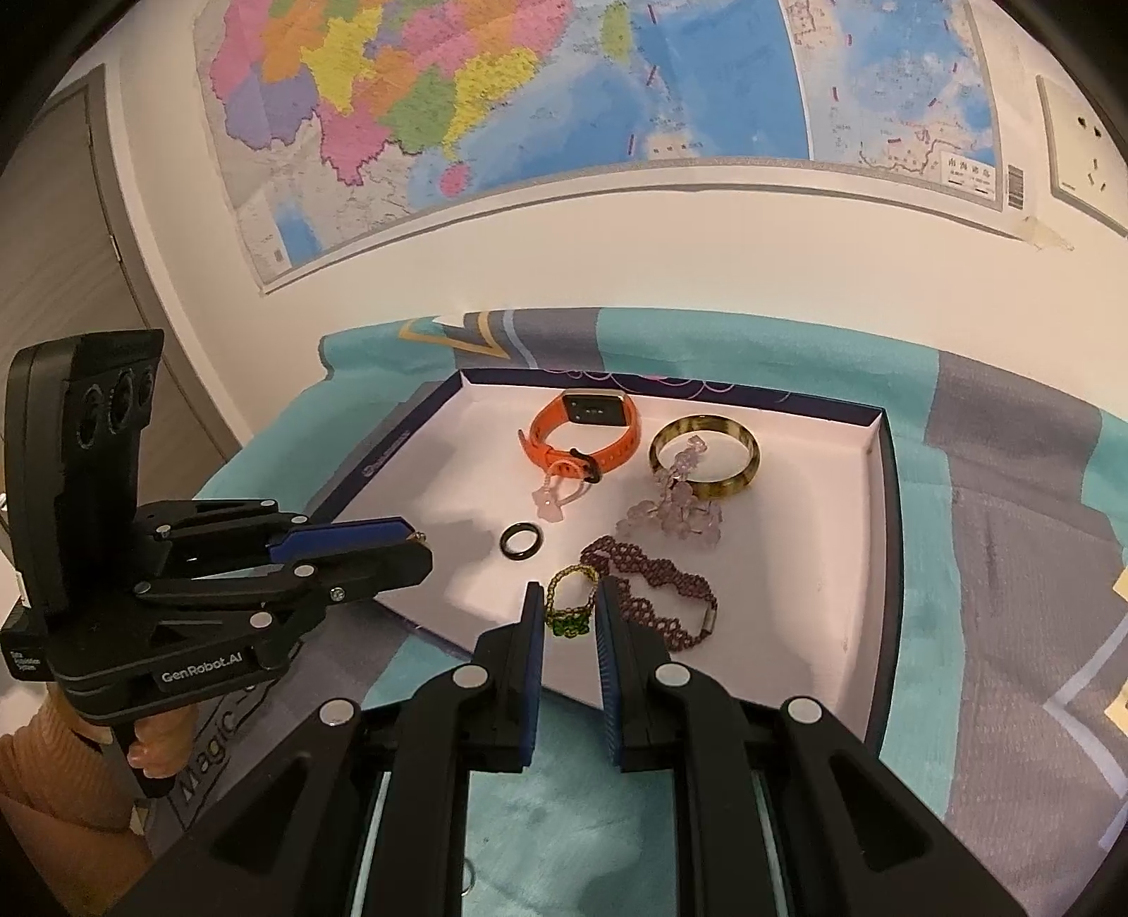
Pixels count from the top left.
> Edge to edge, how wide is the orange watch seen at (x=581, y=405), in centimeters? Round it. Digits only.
7
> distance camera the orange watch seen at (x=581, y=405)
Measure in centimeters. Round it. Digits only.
27
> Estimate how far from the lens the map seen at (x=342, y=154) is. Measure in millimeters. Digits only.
304
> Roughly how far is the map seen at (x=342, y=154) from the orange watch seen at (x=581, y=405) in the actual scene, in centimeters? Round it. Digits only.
39
